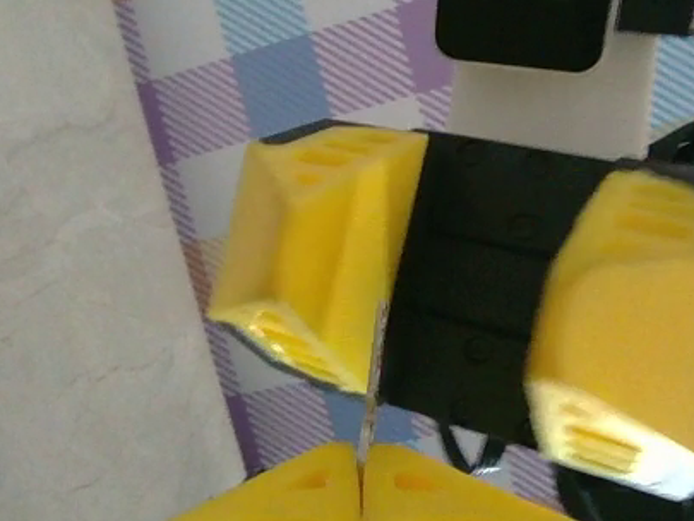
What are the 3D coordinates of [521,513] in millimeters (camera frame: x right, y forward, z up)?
(18, 71, -26)

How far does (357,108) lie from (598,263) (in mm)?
611

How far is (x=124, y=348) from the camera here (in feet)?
1.709

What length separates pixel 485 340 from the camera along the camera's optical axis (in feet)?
0.510

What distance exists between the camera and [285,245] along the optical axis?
0.094m

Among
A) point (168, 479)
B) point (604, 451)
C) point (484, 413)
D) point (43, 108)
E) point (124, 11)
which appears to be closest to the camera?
point (604, 451)

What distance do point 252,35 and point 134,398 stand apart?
0.376 m

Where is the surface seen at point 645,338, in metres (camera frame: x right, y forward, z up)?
(0.036, 0.081, -0.009)

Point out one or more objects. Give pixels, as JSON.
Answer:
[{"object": "tiny dark-grey metal key", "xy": [376, 376]}]

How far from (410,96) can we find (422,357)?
0.538m

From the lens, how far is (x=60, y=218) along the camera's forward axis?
1.568ft

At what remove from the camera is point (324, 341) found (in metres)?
0.111

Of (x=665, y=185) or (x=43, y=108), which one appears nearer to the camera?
(x=665, y=185)

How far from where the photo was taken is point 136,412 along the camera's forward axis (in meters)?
0.518

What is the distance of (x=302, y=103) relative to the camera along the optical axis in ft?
2.241

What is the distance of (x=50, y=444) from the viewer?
0.419 meters

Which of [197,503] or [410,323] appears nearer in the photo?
[410,323]
